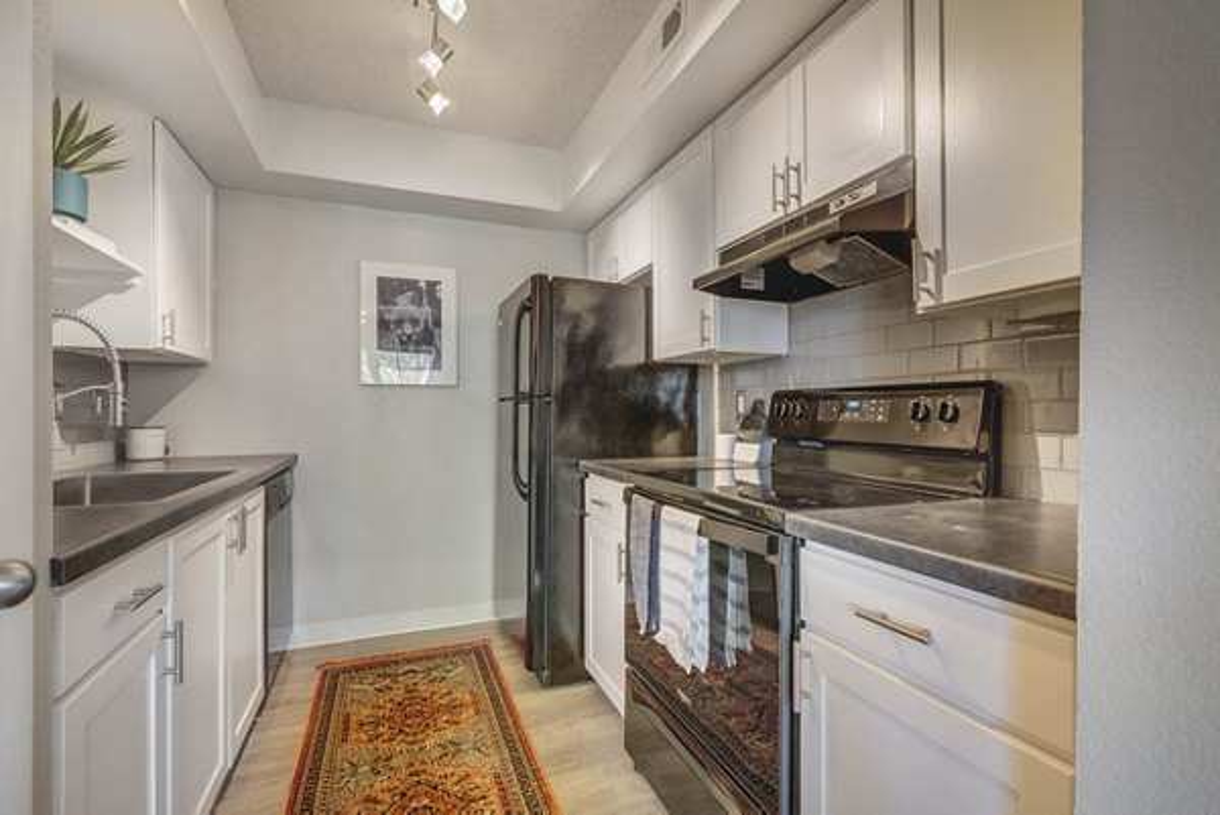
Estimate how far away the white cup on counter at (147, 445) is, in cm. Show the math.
Edge pixels: (121, 443), (168, 443)
Actual size: about 20.0 cm
Size in the image = 168 - 121 = 47 px
Focal length: about 580 px
Distance = focal length * actual size / size in the image = 580 * 20.0 / 47 = 246.8 cm
